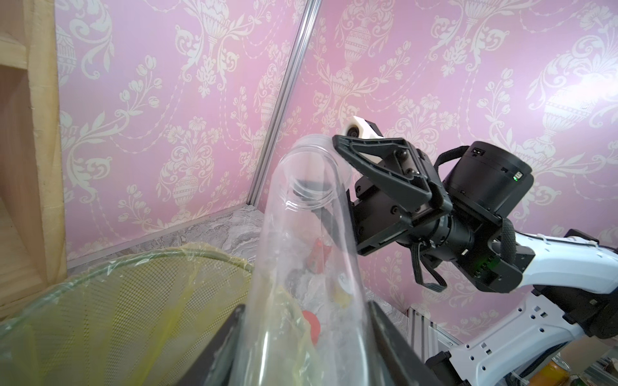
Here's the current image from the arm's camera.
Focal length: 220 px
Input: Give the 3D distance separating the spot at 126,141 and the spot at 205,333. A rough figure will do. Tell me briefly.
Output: 42 cm
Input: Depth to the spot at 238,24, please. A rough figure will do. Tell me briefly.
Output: I'd estimate 56 cm.
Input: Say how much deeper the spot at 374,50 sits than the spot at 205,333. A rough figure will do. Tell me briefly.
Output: Estimated 38 cm.
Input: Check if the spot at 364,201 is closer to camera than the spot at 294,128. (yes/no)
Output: yes
